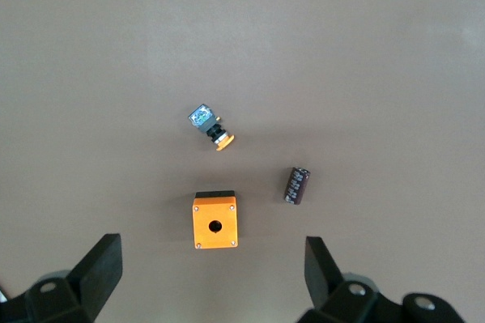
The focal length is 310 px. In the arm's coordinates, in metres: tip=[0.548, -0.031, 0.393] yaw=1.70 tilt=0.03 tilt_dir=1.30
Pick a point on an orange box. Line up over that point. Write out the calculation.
Orange box: at (214, 210)
Spot straight below the gripper: (221, 137)
Error right in the image: about -0.014 m
Error up in the image: about -0.117 m
Image right, in the arm's axes = (cos(yaw), sin(yaw)) = (cos(1.70), sin(1.70)) = (-0.129, 0.992)
Image up, in the arm's axes = (-sin(yaw), cos(yaw)) = (-0.992, -0.129)
Move = error right * image right + error up * image up = -0.014 * (-0.129, 0.992) + (-0.117) * (-0.992, -0.129) = (0.118, 0.001) m
Target = tip + move = (0.548, -0.031) + (0.118, 0.001) = (0.666, -0.030) m
Length of the move = sqrt(0.118^2 + 0.001^2) = 0.118 m
Lined up to begin with (within 0.02 m)? 0.118 >= 0.02, so no
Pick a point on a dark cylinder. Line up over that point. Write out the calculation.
Dark cylinder: at (296, 184)
Spot straight below the gripper: (221, 137)
Error right in the image: about 0.132 m
Error up in the image: about -0.089 m
Image right, in the arm's axes = (cos(yaw), sin(yaw)) = (cos(1.70), sin(1.70)) = (-0.129, 0.992)
Image up, in the arm's axes = (-sin(yaw), cos(yaw)) = (-0.992, -0.129)
Move = error right * image right + error up * image up = 0.132 * (-0.129, 0.992) + (-0.089) * (-0.992, -0.129) = (0.071, 0.142) m
Target = tip + move = (0.548, -0.031) + (0.071, 0.142) = (0.619, 0.111) m
Length of the move = sqrt(0.071^2 + 0.142^2) = 0.159 m
Lined up to begin with (within 0.02 m)? 0.159 >= 0.02, so no
